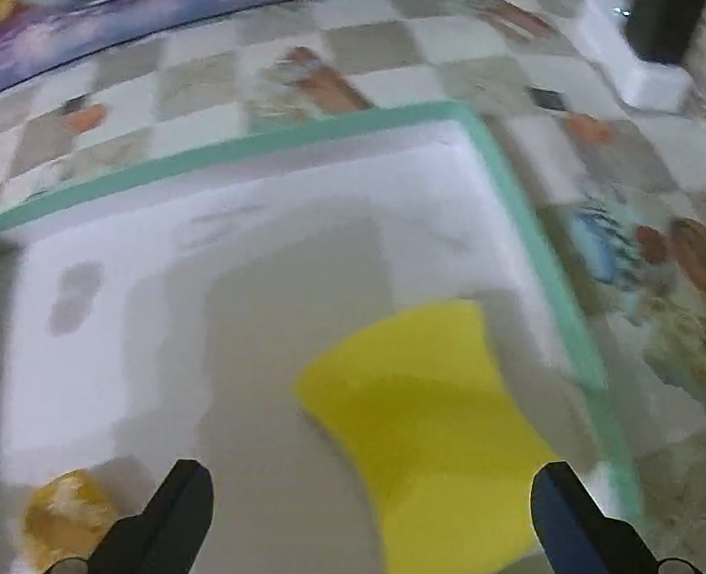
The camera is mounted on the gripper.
**Question:** Camera distance of pixel (596,374)?
**Answer:** Depth: 18.0cm.

**Question:** In this photo, does the tray at (569,307) lie less than 40cm from the point the shot was taken from?
**Answer:** yes

**Question:** What's the depth of the sponge at (430,442) in this frame?
**Answer:** 17.7cm, roughly.

**Question:** Figure out whether pixel (483,40) or pixel (253,438) is nearer the camera.
**Answer:** Pixel (253,438) is closest.

**Question:** From the camera, how far is pixel (668,45)?
**Answer:** 27.2cm or so.

**Question:** Can you estimate how far the sponge at (430,442) is from the tray at (569,307)?
**Answer:** They're about 7.7cm apart.

